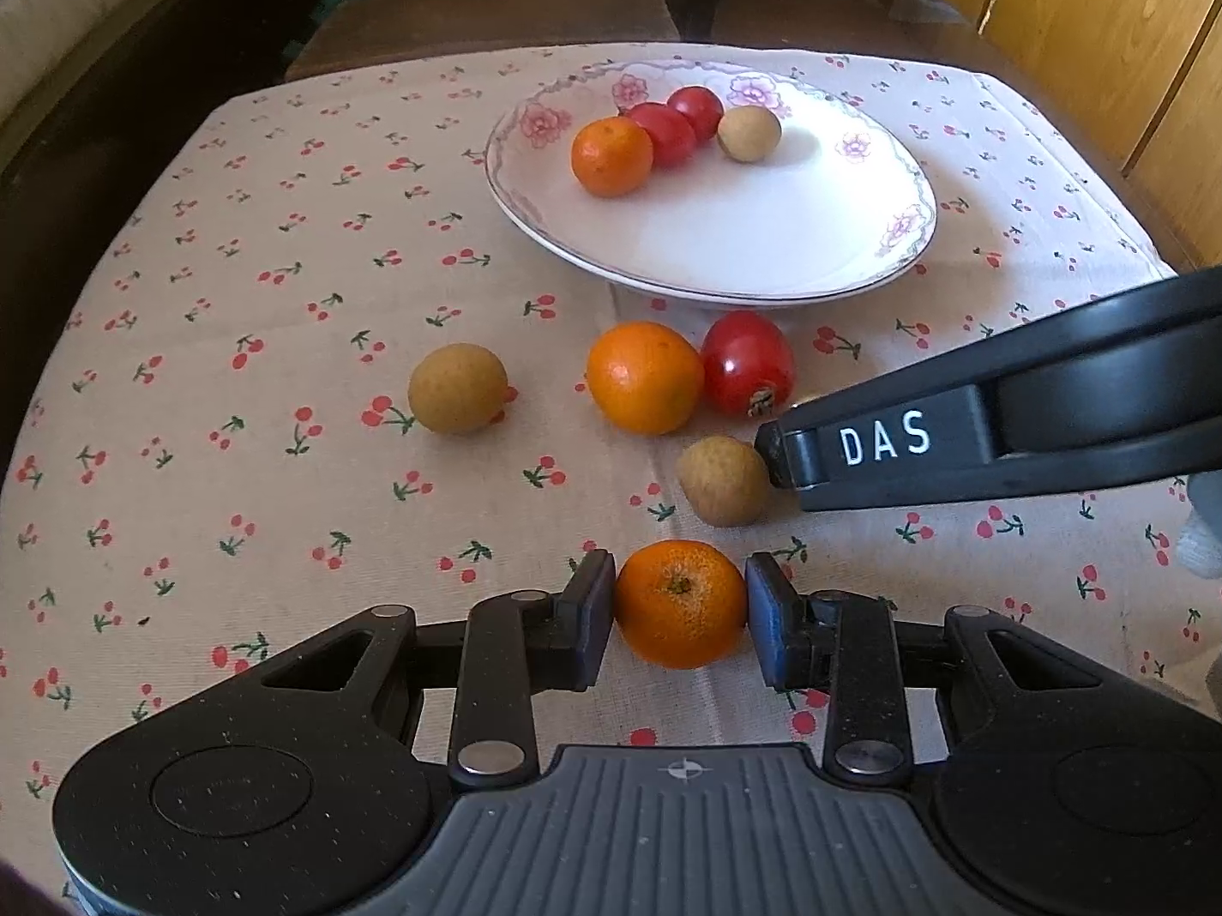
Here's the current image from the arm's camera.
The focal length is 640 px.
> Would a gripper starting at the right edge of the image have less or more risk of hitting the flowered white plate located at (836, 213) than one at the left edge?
more
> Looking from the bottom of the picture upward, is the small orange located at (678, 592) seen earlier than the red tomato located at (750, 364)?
yes
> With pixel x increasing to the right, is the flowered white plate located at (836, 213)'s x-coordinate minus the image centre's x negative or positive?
positive
